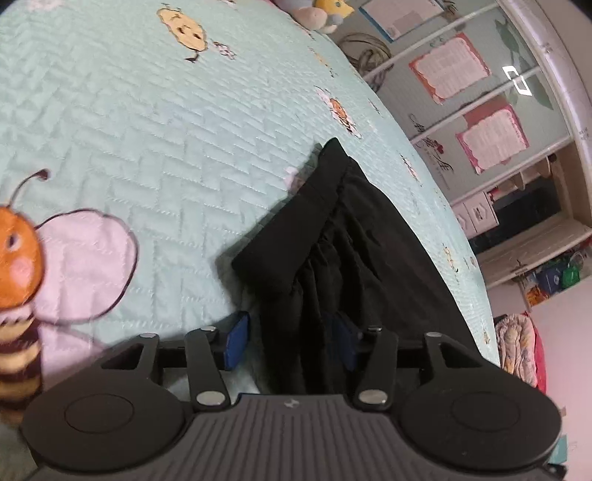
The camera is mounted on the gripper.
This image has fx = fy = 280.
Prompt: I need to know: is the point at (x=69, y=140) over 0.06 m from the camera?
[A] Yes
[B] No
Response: [A] Yes

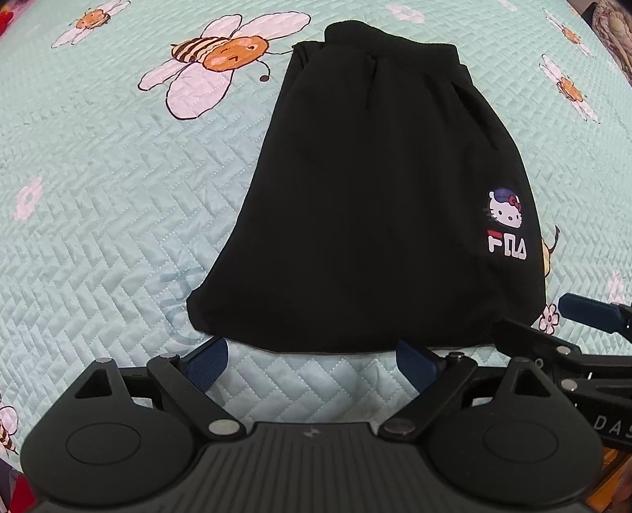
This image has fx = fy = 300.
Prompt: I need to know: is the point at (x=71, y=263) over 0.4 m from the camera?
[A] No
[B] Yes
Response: [A] No

